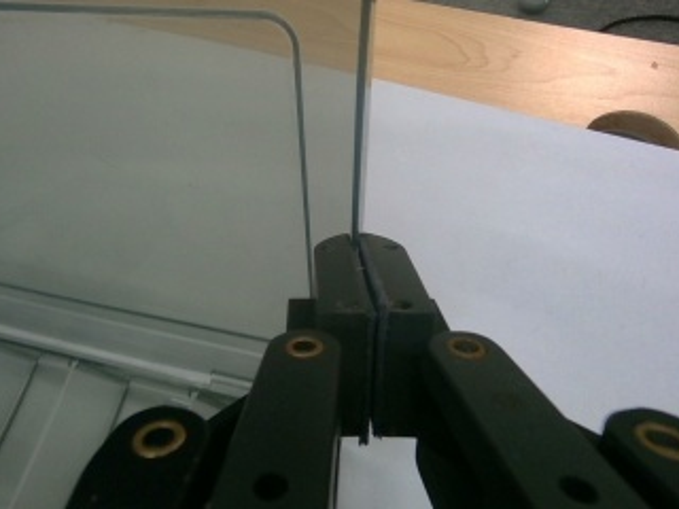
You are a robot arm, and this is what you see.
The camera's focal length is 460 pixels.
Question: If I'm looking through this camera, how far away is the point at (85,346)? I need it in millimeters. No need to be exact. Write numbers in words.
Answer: one hundred seventy-eight millimetres

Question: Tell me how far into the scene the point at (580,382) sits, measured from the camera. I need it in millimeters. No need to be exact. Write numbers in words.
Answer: one hundred eighty-nine millimetres

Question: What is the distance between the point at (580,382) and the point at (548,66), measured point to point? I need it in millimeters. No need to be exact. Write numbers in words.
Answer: one hundred ninety-nine millimetres

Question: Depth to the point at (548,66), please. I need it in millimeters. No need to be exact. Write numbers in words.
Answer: two hundred ninety-one millimetres

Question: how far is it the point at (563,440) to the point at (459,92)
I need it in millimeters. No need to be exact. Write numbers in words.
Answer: two hundred sixty-nine millimetres

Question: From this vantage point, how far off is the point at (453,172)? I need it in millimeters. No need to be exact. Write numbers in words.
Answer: two hundred thirty-eight millimetres

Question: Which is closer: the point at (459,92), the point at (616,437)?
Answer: the point at (616,437)

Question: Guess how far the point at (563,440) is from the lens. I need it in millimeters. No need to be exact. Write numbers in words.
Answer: fifty-four millimetres

